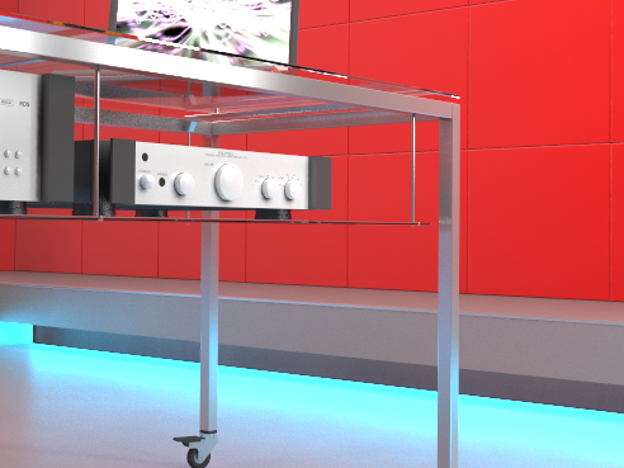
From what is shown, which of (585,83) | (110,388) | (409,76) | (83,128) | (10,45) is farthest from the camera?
(83,128)

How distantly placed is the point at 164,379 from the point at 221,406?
53 cm

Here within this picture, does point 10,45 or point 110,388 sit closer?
point 10,45

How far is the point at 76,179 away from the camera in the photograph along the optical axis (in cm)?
133

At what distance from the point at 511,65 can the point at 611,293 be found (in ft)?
2.71

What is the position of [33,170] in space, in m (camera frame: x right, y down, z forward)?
(-0.31, -0.07, 1.22)

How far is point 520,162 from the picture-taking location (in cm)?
386

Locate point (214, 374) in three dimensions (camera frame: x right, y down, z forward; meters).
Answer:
(-0.19, 0.27, 2.19)

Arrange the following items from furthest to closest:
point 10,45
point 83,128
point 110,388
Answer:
point 83,128, point 110,388, point 10,45

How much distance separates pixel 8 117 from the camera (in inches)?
46.8

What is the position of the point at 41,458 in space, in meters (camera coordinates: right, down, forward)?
(-0.55, 0.45, 2.24)

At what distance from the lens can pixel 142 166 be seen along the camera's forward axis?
1.36 metres

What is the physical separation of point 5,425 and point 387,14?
7.37ft

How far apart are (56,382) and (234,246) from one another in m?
1.40

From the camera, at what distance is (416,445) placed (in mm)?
2495

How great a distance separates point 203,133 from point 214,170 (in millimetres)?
708

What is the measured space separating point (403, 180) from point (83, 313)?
1254mm

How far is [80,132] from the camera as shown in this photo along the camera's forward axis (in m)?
5.18

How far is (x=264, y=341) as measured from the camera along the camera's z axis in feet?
11.4

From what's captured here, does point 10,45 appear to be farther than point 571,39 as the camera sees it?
No

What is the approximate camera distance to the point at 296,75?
1592 millimetres

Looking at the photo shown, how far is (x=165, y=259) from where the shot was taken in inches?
191

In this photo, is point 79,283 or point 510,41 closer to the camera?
point 510,41
